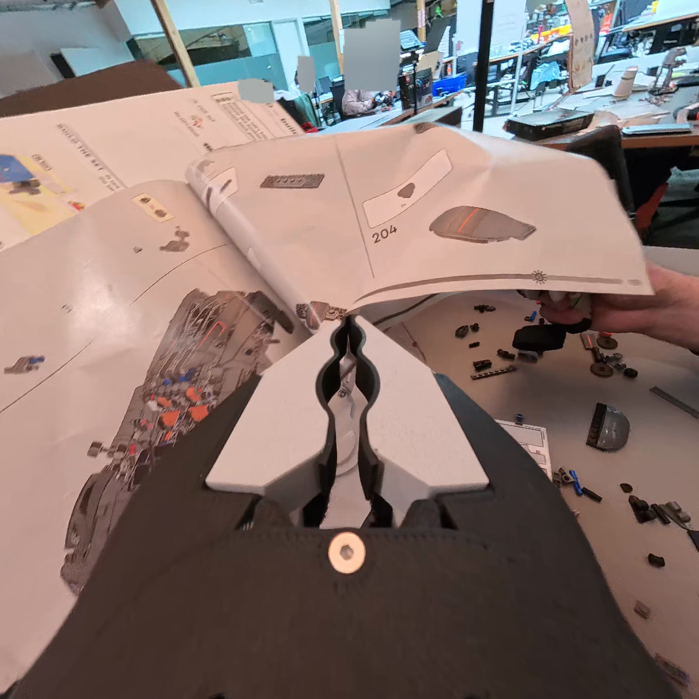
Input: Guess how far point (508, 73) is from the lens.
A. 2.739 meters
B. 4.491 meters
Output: B.
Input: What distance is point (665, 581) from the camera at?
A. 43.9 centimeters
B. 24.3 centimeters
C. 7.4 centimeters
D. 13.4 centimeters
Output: B.
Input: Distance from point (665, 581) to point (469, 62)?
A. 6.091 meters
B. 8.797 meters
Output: A.
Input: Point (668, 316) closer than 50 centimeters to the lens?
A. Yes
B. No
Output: A.
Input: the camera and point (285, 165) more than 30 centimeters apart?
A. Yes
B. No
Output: B.
